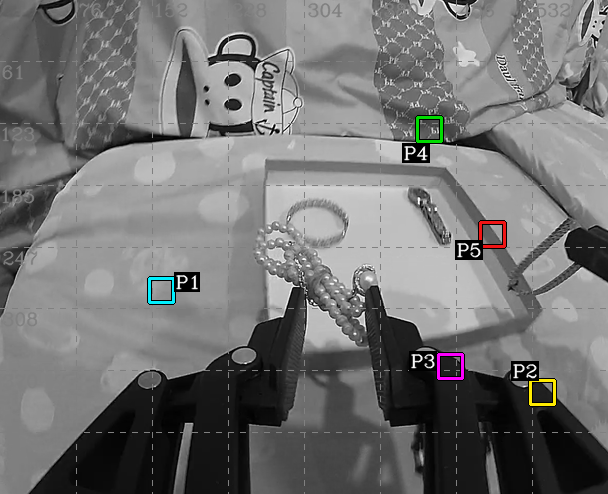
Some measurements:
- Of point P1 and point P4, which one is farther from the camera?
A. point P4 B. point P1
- A.
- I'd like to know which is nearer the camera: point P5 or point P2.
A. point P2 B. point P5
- A.
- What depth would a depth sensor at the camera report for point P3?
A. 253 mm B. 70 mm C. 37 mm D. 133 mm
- B.
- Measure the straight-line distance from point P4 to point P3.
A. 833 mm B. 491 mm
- B.
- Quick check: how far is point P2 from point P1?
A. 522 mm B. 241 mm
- B.
